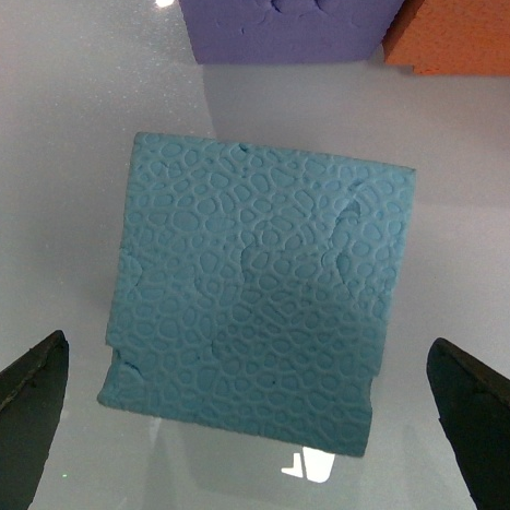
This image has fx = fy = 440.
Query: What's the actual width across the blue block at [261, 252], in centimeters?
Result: About 5.6 cm.
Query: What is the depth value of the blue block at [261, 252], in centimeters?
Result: About 9.1 cm.
